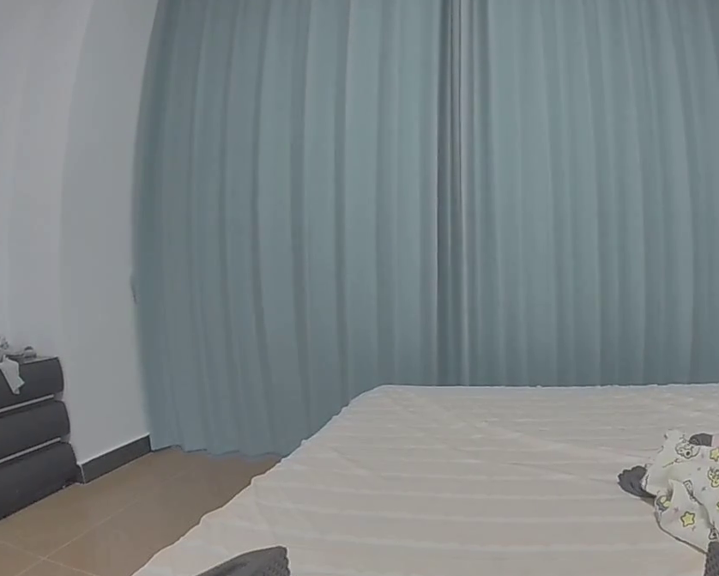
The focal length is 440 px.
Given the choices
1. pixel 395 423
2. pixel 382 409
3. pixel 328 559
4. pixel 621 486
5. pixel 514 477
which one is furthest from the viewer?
pixel 382 409

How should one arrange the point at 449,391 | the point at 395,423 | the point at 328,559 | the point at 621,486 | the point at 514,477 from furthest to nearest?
1. the point at 449,391
2. the point at 395,423
3. the point at 514,477
4. the point at 621,486
5. the point at 328,559

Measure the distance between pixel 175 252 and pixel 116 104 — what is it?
809 millimetres

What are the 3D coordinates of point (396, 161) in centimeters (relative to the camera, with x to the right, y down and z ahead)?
(14.5, -54.0, 190.0)

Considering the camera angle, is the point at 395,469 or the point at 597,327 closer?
the point at 395,469

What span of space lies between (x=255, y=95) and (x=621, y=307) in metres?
1.92

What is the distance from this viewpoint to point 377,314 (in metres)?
1.93

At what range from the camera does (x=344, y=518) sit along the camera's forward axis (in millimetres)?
644

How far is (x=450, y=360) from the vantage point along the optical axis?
1.82 m

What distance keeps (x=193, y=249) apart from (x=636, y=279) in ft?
6.64

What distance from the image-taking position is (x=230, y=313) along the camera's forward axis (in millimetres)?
2146

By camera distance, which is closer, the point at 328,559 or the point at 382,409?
the point at 328,559

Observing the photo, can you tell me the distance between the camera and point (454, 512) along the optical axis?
2.032ft

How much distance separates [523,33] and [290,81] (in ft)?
3.52

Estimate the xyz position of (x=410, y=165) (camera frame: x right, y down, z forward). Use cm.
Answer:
(20.2, -52.3, 188.1)

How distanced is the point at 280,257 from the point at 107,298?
0.89 metres

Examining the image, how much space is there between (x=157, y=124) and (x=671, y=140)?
2455 mm

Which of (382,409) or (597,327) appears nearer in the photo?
(382,409)

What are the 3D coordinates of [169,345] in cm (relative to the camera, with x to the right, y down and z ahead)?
(-96.0, 26.8, 224.2)

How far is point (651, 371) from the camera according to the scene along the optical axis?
1.57 meters

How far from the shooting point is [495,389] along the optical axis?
4.748 ft

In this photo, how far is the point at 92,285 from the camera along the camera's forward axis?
204.6cm

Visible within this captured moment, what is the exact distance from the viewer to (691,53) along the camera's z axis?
152.0 centimetres
